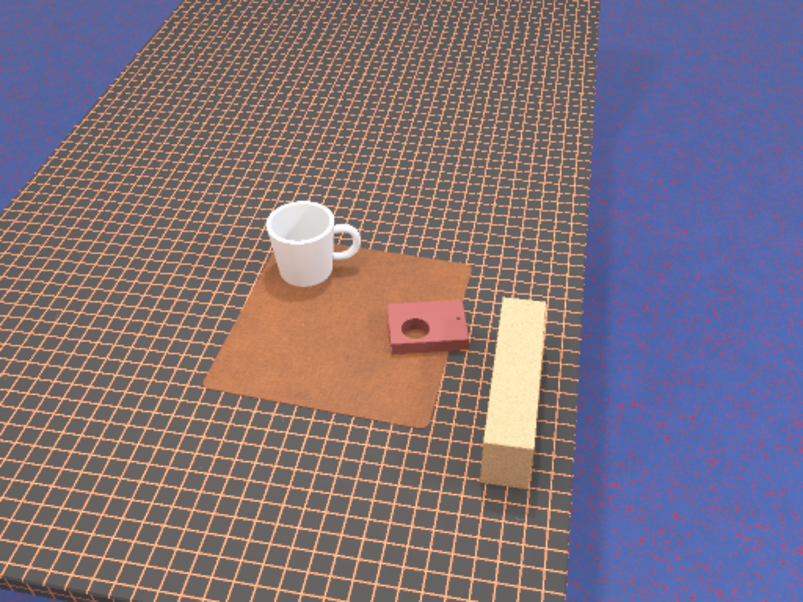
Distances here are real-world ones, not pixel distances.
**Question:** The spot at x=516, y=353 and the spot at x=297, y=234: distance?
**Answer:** About 357 millimetres

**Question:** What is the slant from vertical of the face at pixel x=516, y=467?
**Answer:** About 0°

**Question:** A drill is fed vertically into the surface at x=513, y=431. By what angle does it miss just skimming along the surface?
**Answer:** About 90°

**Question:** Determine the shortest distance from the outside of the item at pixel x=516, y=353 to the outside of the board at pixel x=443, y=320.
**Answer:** About 33 millimetres

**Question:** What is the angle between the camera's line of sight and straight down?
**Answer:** About 46°

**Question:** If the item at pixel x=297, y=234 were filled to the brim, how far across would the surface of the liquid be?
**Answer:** About 73 millimetres

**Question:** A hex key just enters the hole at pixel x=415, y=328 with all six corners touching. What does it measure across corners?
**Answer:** About 34 millimetres

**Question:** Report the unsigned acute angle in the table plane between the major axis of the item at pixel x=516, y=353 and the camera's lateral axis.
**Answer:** About 80°

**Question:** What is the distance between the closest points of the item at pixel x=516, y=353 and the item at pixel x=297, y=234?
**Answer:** About 211 millimetres

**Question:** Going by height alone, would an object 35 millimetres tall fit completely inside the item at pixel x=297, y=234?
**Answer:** Yes

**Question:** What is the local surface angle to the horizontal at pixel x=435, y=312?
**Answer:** About 0°

